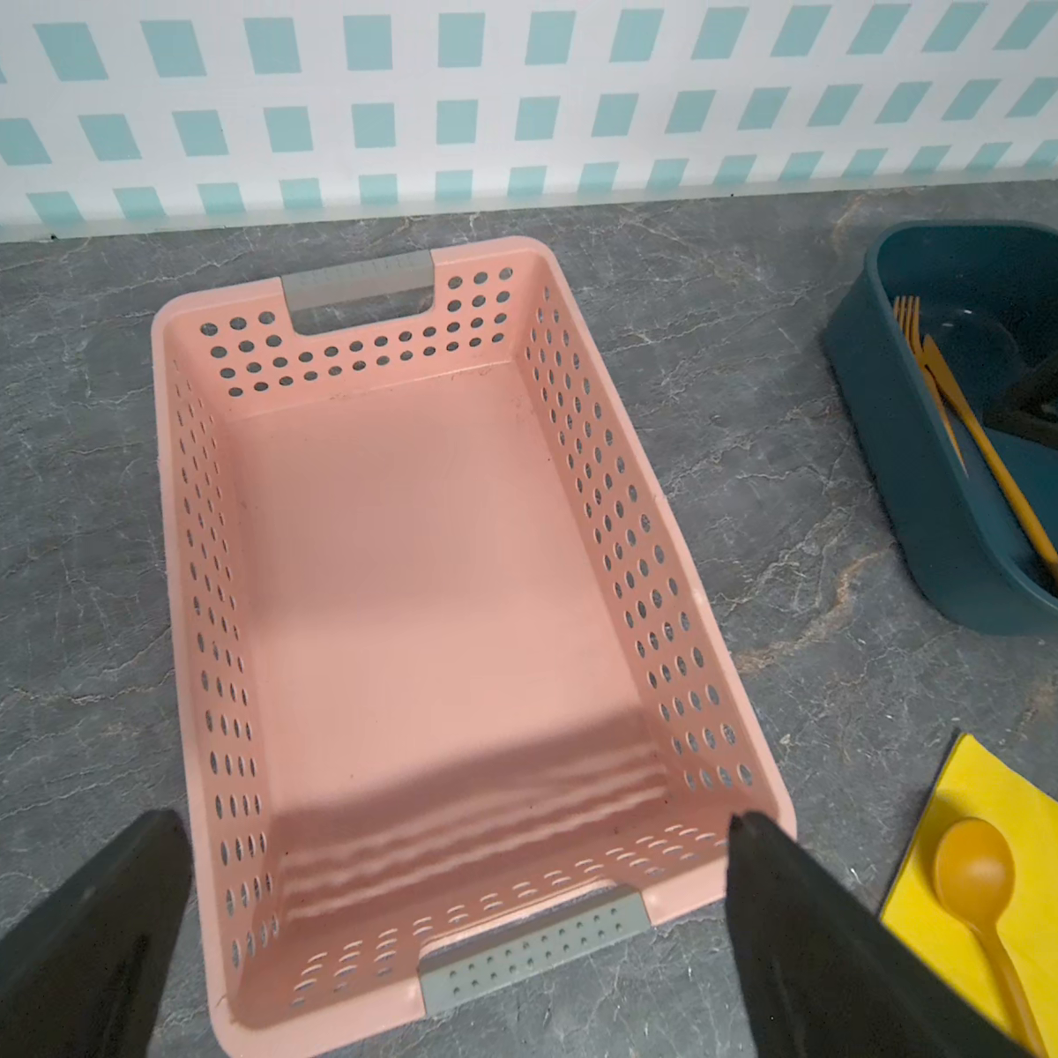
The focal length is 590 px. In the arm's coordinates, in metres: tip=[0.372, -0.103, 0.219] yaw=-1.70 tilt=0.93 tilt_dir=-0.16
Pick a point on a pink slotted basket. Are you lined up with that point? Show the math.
Pink slotted basket: at (473, 743)
Going straight down, the gripper lands at: (426, 835)
Offset right in the picture: about 0.024 m
Offset up in the picture: about 0.038 m
Picture right, in the arm's axes = (cos(yaw), sin(yaw)) = (cos(-1.70), sin(-1.70)) = (-0.129, -0.992)
Picture up, in the arm's axes = (-sin(yaw), cos(yaw)) = (0.992, -0.129)
Move = offset right * picture right + offset up * picture up = 0.024 * (-0.129, -0.992) + 0.038 * (0.992, -0.129) = (0.035, -0.029) m
Target = tip + move = (0.372, -0.103) + (0.035, -0.029) = (0.407, -0.132) m
Distance to move = sqrt(0.035^2 + (-0.029)^2) = 0.045 m
Lined up (within 0.02 m)? 0.045 >= 0.02, so no
